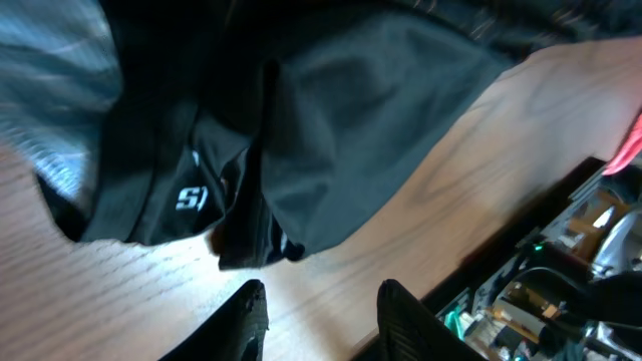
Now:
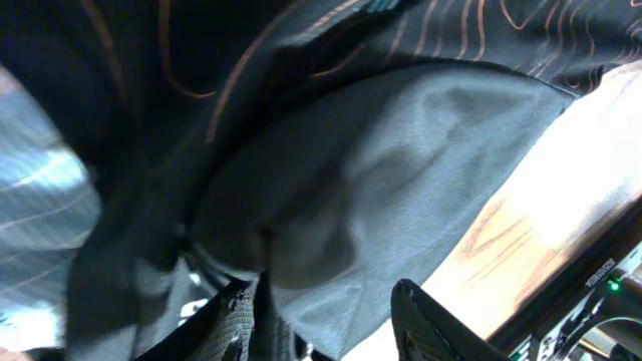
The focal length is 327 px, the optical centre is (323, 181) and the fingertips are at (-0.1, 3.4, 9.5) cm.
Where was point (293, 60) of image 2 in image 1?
out of view
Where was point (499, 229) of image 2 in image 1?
[446, 181]
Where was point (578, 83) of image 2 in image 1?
[508, 52]
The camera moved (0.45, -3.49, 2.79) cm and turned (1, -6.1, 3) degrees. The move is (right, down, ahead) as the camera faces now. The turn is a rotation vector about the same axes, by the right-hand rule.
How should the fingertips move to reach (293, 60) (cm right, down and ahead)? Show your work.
In image 1: out of view, so can't triangulate
Depth by eye ~ 9.4 cm
Right of the camera = (x - centre x) * depth / focal length = (293 - 323) * 9.4 / 327 = -0.9 cm
Down from the camera = (y - centre y) * depth / focal length = (60 - 181) * 9.4 / 327 = -3.5 cm
From the fingertips = (right, down, depth) - fingertips = (-0.9, -3.5, 9.4) - (-0.1, 3.4, 9.5) = (-0.8, -6.9, -0.1) cm
Is that point where the fingertips would close? no
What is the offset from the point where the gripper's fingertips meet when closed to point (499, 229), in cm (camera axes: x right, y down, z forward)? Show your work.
In image 1: (446, 181)
Lens distortion: small
Without the rotation = (446, 181) rotated by (-1, 6.1, -3) degrees = (488, 179)
Disparity in y = 179 - 229 = -50 px
Pixels from centre = 179 - 181 = -2 px
Depth = (focal length * move down - pixels from centre * move ahead) / disparity = (327 * (-3.49) - (-2) * 2.79) / (-50) = (-1141.23 - (-5.58)) / (-50) = -1135.65 / (-50) = 22.7 cm
Right of the camera = (x - centre x) * depth / focal length = (499 - 323) * 22.7 / 327 = 12.2 cm
Down from the camera = (y - centre y) * depth / focal length = (229 - 181) * 22.7 / 327 = 3.3 cm
From the fingertips = (right, down, depth) - fingertips = (12.2, 3.3, 22.7) - (-0.1, 3.4, 9.5) = (12.3, -0.1, 13.2) cm
Is that point where the fingertips would close? no
